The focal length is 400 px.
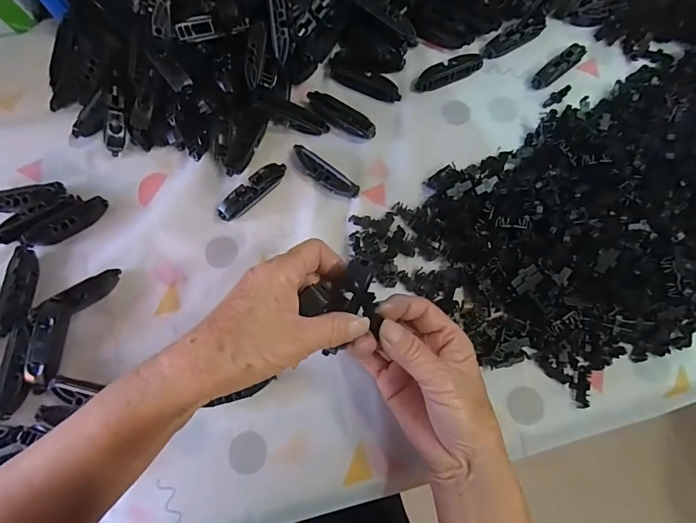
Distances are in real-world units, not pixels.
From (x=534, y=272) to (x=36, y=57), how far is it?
551mm

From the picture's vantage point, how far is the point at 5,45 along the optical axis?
0.437 m

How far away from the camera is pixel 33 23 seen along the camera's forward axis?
1.489ft

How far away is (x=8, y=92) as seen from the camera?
0.429 metres

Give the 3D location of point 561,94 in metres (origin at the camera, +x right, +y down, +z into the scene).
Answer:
(0.232, -0.181, 0.435)

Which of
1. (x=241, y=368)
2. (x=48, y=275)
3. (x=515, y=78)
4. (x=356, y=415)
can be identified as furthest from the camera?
(x=515, y=78)

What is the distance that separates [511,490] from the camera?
27.0 cm

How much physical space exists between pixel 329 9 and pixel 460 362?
381mm

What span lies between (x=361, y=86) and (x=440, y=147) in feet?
0.363

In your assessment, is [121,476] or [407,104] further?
[407,104]

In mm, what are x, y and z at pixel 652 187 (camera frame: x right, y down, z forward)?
(278, -68, 367)

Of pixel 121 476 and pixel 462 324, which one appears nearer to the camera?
pixel 121 476

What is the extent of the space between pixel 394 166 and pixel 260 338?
251mm

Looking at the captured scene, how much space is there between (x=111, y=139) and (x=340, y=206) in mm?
240

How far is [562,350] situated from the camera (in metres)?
0.348

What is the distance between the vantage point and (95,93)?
413 millimetres

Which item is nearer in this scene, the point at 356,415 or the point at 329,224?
the point at 356,415

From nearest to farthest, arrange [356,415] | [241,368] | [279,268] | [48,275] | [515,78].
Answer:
[241,368] < [279,268] < [356,415] < [48,275] < [515,78]

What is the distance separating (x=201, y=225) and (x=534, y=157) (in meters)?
0.337

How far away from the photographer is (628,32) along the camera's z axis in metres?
0.455

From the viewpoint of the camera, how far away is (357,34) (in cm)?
43.7

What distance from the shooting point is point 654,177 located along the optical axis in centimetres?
36.9

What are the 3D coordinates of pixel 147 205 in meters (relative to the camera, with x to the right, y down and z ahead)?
(-0.201, -0.056, 0.402)
